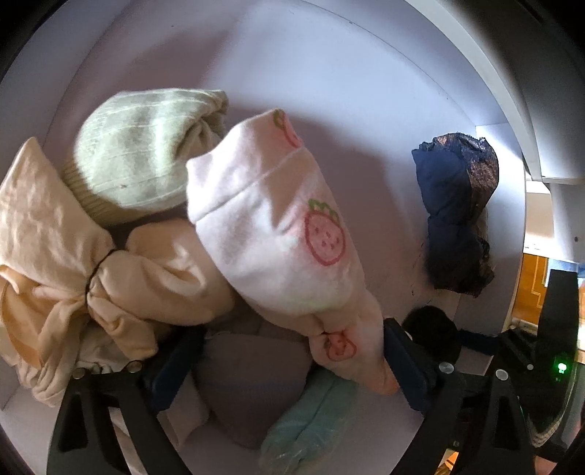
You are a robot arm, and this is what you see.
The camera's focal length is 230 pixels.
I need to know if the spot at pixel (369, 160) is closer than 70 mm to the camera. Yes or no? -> No.
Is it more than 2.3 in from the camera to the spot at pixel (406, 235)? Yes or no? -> Yes.
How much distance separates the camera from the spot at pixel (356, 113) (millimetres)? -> Approx. 130 mm.
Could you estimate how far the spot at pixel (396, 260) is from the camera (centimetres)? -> Approx. 14.0 cm.
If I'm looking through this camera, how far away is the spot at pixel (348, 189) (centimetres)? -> Approx. 12.9 cm.
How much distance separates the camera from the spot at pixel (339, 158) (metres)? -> Approx. 0.126 m.
